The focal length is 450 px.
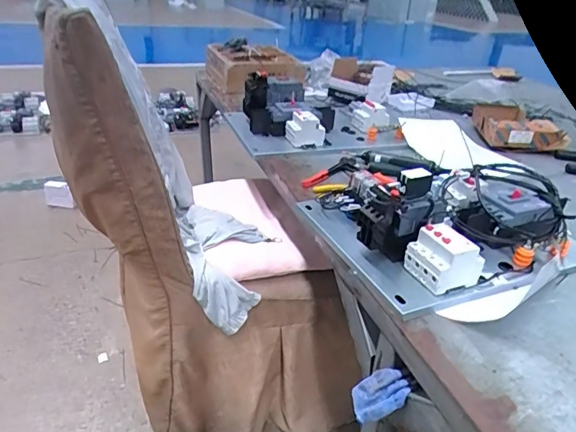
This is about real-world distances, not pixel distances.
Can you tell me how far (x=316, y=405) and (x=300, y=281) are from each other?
1.097 feet

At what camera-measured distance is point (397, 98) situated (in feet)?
5.021

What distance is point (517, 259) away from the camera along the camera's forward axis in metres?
0.694

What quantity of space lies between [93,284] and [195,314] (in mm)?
808

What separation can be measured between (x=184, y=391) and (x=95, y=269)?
82.8 centimetres

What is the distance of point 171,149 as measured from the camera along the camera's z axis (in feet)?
3.426

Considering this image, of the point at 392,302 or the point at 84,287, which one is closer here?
the point at 392,302

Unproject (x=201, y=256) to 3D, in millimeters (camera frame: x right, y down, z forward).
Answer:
(-176, 83, 919)

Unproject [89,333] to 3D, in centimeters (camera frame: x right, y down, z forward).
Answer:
(-59.9, 35.4, 135.9)

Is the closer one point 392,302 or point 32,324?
point 392,302

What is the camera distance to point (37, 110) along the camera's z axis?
2.507 m

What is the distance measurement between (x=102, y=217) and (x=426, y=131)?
827 millimetres

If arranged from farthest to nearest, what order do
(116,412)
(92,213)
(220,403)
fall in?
(116,412) → (220,403) → (92,213)

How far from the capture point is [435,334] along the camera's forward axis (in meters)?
0.571

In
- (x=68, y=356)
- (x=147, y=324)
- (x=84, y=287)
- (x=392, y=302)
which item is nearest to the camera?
(x=392, y=302)

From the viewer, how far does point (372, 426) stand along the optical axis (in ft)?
2.286

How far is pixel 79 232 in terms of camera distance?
1.871 metres

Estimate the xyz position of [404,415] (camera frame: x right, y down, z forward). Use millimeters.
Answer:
(152, 261, 593)

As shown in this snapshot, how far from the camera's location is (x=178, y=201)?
1.052m

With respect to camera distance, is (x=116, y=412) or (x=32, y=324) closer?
(x=116, y=412)

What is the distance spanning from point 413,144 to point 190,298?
694 millimetres

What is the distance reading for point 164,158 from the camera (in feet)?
3.182

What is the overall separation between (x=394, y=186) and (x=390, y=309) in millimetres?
178
